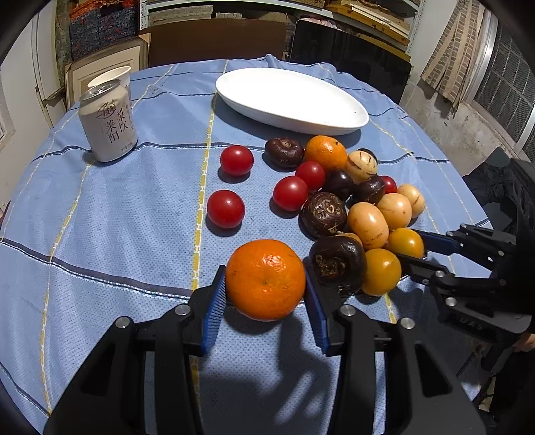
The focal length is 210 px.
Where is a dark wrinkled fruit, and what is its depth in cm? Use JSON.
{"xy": [287, 153], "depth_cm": 20.0}
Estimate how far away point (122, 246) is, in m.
0.14
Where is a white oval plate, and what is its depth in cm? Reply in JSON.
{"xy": [283, 98], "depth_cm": 31.8}
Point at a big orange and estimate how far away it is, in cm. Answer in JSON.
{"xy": [264, 277], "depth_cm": 9.6}
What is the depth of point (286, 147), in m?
0.21
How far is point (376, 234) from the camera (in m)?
0.15
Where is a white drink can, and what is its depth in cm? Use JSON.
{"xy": [104, 112], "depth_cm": 14.0}
